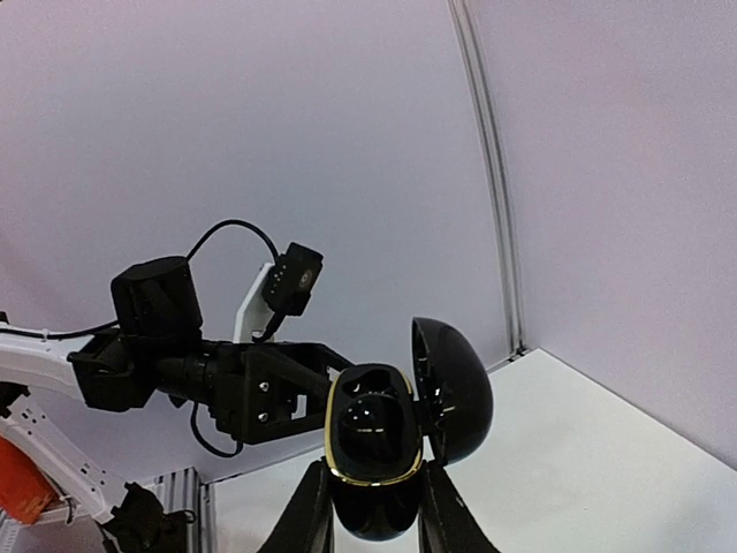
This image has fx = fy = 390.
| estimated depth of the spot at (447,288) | 29 in |
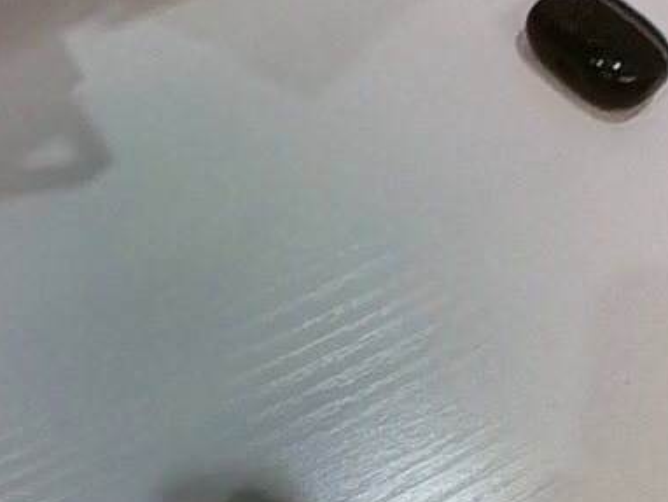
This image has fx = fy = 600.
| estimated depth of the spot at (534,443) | 6 in |
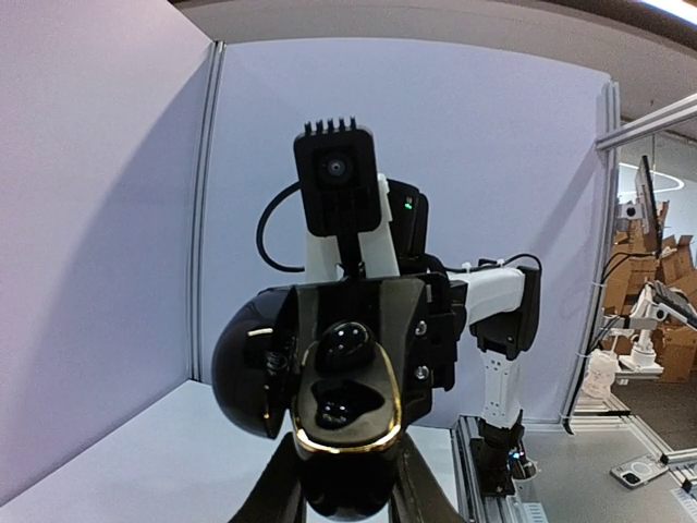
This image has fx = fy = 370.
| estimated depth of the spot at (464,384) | 34 in |
